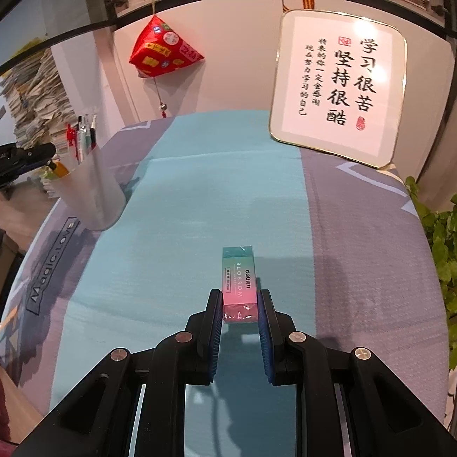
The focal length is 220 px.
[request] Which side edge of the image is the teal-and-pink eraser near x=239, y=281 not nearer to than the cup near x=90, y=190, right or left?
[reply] left
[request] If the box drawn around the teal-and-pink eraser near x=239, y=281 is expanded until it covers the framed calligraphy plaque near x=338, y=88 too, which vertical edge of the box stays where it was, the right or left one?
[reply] left
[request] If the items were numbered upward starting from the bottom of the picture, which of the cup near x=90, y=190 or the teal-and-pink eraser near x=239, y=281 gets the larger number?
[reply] the cup
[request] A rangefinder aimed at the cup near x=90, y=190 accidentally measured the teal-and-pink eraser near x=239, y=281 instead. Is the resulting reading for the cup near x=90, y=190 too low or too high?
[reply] too low
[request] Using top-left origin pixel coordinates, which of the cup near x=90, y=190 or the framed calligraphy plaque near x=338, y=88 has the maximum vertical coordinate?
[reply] the cup
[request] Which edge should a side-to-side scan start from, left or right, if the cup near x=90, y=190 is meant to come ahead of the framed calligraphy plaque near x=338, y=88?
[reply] left
